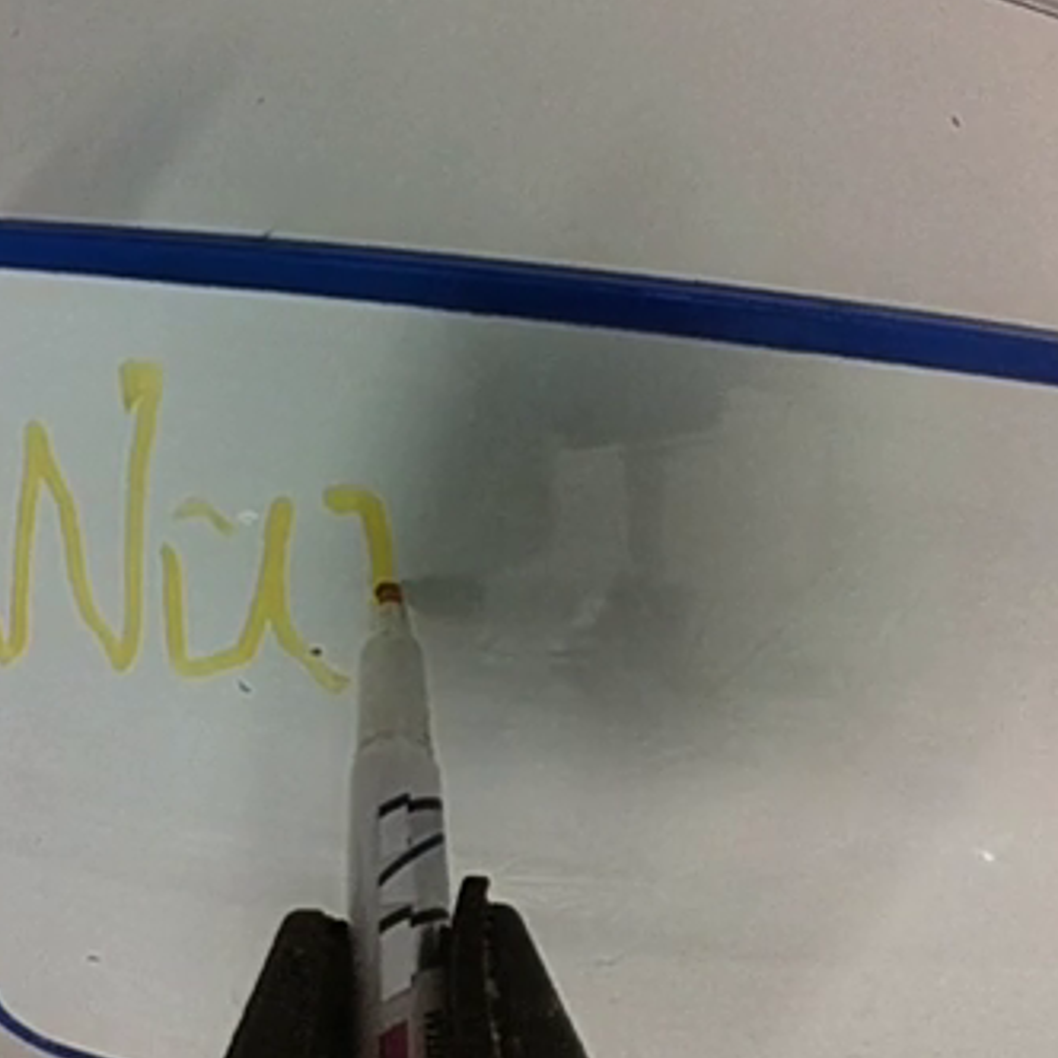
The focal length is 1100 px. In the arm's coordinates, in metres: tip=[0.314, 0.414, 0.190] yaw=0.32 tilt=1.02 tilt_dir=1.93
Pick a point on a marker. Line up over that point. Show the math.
Marker: at (399, 887)
Where the gripper would land: (456, 993)
Offset right in the image ≈ -0.002 m
Offset up in the image ≈ 0.007 m
Image right, in the arm's axes = (cos(yaw), sin(yaw)) = (cos(0.32), sin(0.32)) = (0.949, 0.315)
Image up, in the arm's axes = (-sin(yaw), cos(yaw)) = (-0.315, 0.949)
Move = offset right · image right + offset up · image up = -0.002 · (0.949, 0.315) + 0.007 · (-0.315, 0.949) = (-0.004, 0.006) m
New position = tip + move = (0.314, 0.414) + (-0.004, 0.006) = (0.310, 0.420) m
Length of the move = √((-0.004)² + 0.006²) = 0.007 m
Lined up already (within 0.02 m)? 0.007 < 0.02, so yes
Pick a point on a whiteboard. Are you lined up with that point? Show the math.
Whiteboard: at (932, 702)
Where the gripper would land: (456, 993)
Offset right in the image ≈ 0.071 m
Offset up in the image ≈ 0.031 m
Image right, in the arm's axes = (cos(yaw), sin(yaw)) = (cos(0.32), sin(0.32)) = (0.949, 0.315)
Image up, in the arm's axes = (-sin(yaw), cos(yaw)) = (-0.315, 0.949)
Move = offset right · image right + offset up · image up = 0.071 · (0.949, 0.315) + 0.031 · (-0.315, 0.949) = (0.058, 0.052) m
New position = tip + move = (0.314, 0.414) + (0.058, 0.052) = (0.372, 0.466) m
Length of the move = √(0.058² + 0.052²) = 0.078 m
Lined up (within 0.02 m)? 0.078 ≥ 0.02, so no
